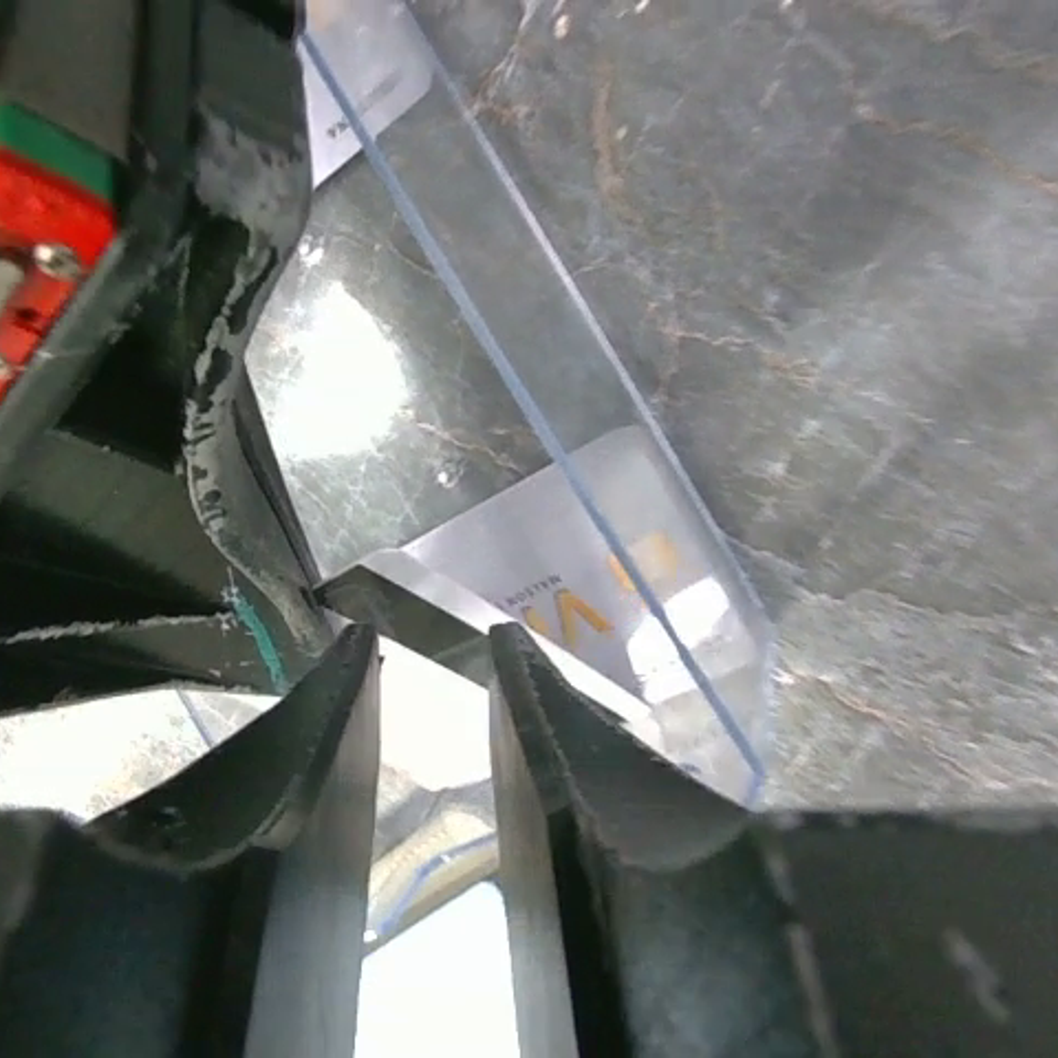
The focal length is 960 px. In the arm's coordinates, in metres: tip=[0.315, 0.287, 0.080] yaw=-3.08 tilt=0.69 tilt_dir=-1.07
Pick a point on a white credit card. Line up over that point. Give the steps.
White credit card: at (360, 54)
Spot straight below the gripper: (469, 607)
Gap right in the image ≈ -0.041 m
Gap up in the image ≈ 0.100 m
Image right, in the arm's axes = (cos(yaw), sin(yaw)) = (cos(-3.08), sin(-3.08)) = (-0.998, -0.062)
Image up, in the arm's axes = (-sin(yaw), cos(yaw)) = (0.062, -0.998)
Move = gap right · image right + gap up · image up = -0.041 · (-0.998, -0.062) + 0.100 · (0.062, -0.998) = (0.047, -0.097) m
Goal = tip + move = (0.315, 0.287) + (0.047, -0.097) = (0.362, 0.190) m
Distance to move = √(0.047² + (-0.097)²) = 0.108 m
Already lined up (within 0.02 m)? 0.108 ≥ 0.02, so no
